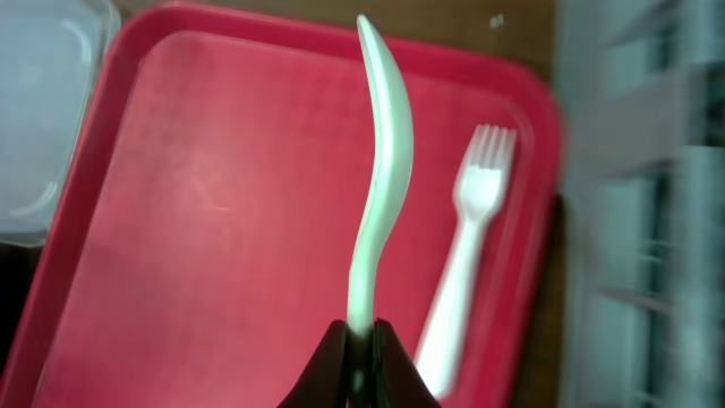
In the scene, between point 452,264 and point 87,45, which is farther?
point 87,45

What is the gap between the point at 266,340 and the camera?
0.23 metres

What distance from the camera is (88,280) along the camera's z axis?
0.25m

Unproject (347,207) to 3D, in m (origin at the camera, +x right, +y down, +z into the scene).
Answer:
(-0.007, 0.003, 0.230)

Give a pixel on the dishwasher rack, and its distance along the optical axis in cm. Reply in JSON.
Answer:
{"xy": [646, 204], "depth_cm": 14.4}

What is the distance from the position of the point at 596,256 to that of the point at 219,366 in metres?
0.22

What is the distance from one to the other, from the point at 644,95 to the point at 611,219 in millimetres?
51

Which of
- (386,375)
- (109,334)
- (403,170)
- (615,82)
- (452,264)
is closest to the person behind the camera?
(386,375)

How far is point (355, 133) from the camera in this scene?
23.4 centimetres

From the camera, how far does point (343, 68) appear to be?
24.0 centimetres

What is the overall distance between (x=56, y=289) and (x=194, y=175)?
0.12m

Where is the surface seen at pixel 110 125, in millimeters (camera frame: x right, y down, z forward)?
(-172, -54, 253)

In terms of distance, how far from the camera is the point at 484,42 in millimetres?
234

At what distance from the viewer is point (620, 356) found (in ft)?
0.49

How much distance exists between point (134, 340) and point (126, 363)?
0.050 feet

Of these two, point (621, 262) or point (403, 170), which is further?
point (621, 262)

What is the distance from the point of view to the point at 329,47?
236mm

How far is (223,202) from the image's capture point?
241 millimetres
